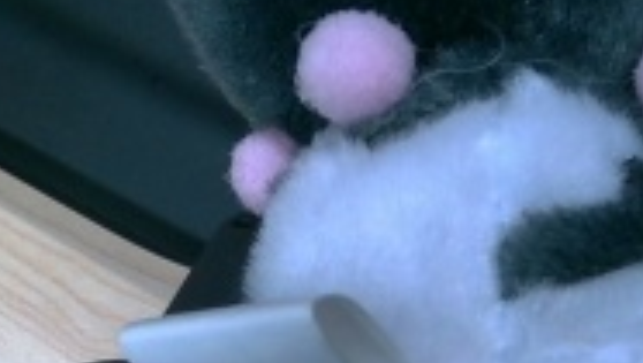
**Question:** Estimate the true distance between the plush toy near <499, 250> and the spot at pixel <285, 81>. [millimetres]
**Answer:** 27mm.

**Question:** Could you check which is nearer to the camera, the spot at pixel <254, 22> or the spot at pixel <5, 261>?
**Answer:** The spot at pixel <254, 22>.

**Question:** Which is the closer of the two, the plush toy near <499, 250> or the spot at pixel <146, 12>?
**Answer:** The plush toy near <499, 250>.

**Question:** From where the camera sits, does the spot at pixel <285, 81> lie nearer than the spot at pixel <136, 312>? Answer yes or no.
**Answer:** Yes.

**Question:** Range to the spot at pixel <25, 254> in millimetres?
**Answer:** 272mm.

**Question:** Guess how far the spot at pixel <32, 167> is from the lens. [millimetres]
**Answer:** 278mm.

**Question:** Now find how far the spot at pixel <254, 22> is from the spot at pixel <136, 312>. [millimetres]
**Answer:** 206mm.

